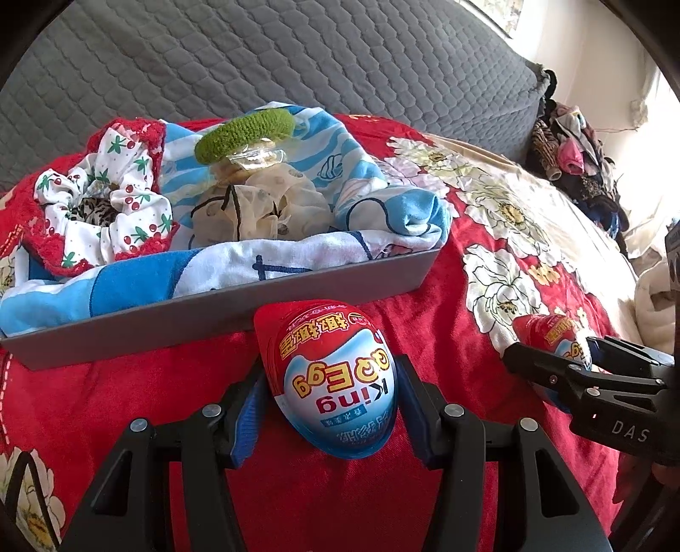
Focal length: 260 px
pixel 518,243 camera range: 23.4 centimetres.
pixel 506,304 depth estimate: 17.7 centimetres.
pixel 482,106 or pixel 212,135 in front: Pixel 212,135.
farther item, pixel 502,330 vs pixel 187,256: Pixel 502,330.
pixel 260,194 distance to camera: 13.9 centimetres.
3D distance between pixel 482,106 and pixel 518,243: 79.3 centimetres.
